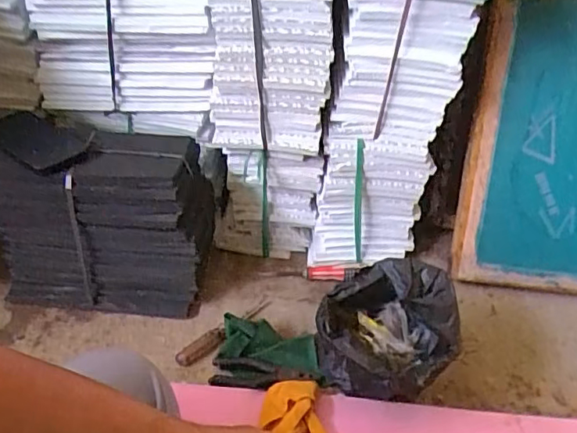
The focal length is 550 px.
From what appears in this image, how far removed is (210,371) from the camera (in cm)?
75.3

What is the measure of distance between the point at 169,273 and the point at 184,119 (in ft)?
0.820

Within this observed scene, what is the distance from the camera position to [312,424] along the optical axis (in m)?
0.668

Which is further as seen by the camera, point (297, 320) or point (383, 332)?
point (297, 320)

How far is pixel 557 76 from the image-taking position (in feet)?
2.597

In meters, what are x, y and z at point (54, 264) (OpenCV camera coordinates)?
(-0.339, 0.070, 0.784)

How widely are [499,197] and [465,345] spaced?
0.235m

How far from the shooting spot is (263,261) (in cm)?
92.2

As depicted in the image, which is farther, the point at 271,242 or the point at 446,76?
the point at 271,242

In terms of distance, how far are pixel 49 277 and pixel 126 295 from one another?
113 millimetres

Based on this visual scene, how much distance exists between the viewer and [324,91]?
29.21 inches

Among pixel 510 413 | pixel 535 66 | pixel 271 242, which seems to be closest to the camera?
pixel 510 413

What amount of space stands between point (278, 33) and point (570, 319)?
0.605 meters

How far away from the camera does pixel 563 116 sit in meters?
0.807

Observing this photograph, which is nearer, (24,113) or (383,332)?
(383,332)

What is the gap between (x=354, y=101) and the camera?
2.485ft

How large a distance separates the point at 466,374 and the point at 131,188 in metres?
0.522

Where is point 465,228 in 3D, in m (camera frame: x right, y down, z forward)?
(0.279, 0.019, 0.868)

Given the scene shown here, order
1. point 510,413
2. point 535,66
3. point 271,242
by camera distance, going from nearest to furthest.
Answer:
point 510,413
point 535,66
point 271,242

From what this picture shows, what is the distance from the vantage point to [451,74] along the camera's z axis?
722mm

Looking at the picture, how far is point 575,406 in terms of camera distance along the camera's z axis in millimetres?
734

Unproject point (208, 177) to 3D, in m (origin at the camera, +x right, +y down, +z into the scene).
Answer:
(-0.126, -0.061, 0.859)

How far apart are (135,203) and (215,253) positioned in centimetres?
22.6
